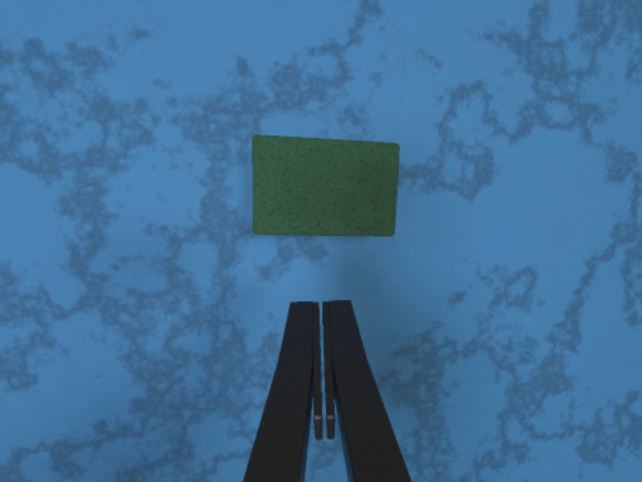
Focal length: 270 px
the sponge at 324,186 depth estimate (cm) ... 15.5
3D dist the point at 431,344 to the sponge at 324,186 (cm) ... 14.8
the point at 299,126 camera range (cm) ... 17.4
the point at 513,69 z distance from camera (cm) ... 18.9
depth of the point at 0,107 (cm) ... 15.2
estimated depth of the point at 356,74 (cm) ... 17.5
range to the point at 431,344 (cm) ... 20.7
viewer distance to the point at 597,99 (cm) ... 20.0
